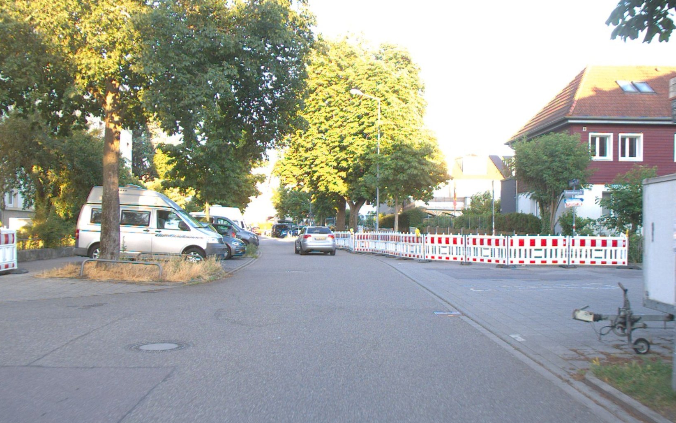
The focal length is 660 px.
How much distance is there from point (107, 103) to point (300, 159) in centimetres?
3527

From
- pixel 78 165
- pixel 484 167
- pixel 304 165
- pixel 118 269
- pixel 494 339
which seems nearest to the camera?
pixel 494 339

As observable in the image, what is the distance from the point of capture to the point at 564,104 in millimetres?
32603

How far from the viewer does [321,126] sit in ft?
172

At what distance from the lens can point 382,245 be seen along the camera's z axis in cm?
3335

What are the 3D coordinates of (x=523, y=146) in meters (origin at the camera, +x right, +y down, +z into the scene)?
(8.24, -2.75, 29.36)

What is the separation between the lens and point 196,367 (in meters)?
6.90

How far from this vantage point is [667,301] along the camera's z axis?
8127 mm

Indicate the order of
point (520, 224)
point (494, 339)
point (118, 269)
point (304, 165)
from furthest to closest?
1. point (304, 165)
2. point (520, 224)
3. point (118, 269)
4. point (494, 339)

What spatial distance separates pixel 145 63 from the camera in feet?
47.1

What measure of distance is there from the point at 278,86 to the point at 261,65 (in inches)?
188

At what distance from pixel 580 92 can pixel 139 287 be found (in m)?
23.9

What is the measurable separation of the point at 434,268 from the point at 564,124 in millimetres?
10994

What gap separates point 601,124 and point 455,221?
70.2ft

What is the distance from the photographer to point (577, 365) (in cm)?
737

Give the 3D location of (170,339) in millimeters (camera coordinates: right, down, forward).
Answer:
(-2166, 1575, 8607)

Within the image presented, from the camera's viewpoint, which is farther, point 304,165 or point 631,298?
point 304,165

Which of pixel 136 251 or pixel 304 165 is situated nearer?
pixel 136 251

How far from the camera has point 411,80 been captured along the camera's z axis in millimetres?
49046

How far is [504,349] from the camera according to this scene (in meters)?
8.43

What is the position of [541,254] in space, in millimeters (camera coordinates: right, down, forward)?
(8981, 1811, 29231)

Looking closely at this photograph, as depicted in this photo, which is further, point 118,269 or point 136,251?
point 136,251

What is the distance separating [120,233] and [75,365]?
1205 cm
